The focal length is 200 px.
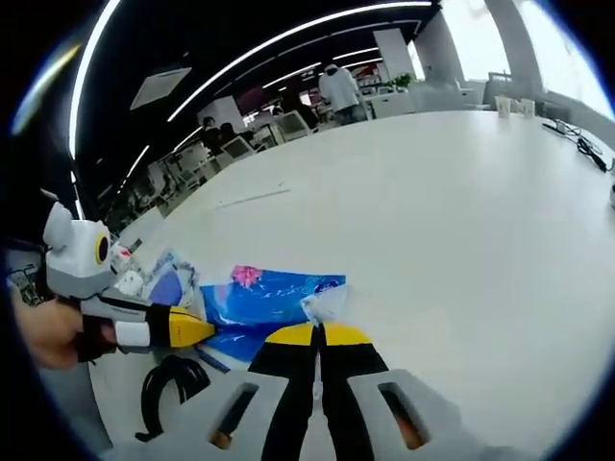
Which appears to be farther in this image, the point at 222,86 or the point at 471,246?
the point at 222,86

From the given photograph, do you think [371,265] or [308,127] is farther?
[308,127]

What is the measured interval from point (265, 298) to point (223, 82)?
5.776 metres

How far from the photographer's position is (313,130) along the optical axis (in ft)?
7.724

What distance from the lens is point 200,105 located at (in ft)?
13.546

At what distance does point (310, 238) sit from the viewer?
0.235m

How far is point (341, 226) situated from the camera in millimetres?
233

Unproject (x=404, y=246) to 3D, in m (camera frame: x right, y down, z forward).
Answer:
(0.081, 0.012, 0.175)

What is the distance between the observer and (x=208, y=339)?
15.0 cm

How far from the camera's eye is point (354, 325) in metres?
0.134

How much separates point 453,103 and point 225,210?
6.081 feet

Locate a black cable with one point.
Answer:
(152, 392)

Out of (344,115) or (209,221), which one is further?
(344,115)

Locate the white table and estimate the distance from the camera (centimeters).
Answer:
(452, 221), 17.3 centimeters

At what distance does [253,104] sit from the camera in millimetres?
2795

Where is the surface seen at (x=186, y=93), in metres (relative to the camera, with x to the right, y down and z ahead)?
(-2.885, -3.111, 2.986)

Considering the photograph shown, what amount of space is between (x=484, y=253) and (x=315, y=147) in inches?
22.83

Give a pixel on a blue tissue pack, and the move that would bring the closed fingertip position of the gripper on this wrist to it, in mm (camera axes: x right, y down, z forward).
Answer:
(261,303), offset (-59, 4, 35)

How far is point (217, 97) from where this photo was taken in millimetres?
4245

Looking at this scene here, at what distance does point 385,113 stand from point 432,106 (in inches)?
50.58
